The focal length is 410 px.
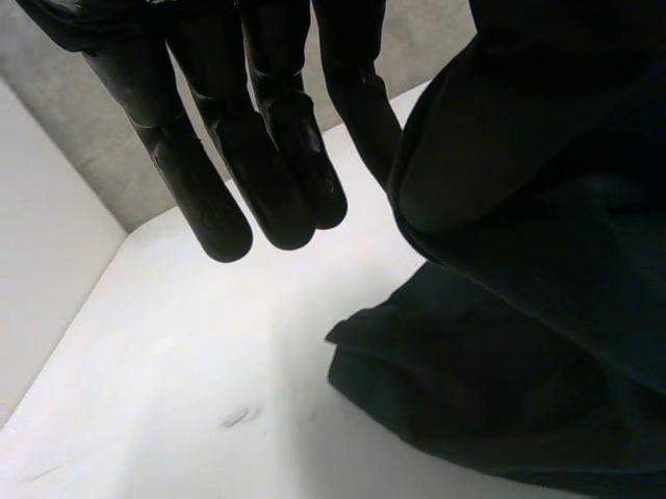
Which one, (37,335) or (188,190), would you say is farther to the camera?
(37,335)

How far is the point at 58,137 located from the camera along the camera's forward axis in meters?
0.677

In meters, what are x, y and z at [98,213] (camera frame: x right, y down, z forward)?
(-0.405, -0.068, 0.698)

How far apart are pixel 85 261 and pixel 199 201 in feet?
1.906

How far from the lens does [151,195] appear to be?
0.747 metres

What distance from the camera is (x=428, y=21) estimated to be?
0.686 meters

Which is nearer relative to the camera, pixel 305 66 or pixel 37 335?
pixel 37 335

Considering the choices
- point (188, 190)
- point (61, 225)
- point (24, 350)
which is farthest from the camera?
point (61, 225)

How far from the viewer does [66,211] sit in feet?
2.031

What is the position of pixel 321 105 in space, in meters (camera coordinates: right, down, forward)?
(-0.023, -0.261, 0.721)

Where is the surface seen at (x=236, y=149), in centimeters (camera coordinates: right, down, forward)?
(-3.2, -3.4, 13.4)

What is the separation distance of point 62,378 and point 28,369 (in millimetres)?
57

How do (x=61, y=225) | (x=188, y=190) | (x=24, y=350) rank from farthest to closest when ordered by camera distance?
(x=61, y=225) > (x=24, y=350) > (x=188, y=190)

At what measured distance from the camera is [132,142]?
0.699m

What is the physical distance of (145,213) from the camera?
2.486 feet

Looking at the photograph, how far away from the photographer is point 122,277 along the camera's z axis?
0.576m

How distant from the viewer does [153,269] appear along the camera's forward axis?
1.814 feet

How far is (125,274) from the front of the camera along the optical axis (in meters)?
0.578

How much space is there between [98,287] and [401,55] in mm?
611

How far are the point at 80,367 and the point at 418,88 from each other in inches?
25.62

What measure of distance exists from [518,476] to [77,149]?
78.0cm

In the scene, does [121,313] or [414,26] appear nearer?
[121,313]

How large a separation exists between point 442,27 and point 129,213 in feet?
2.129
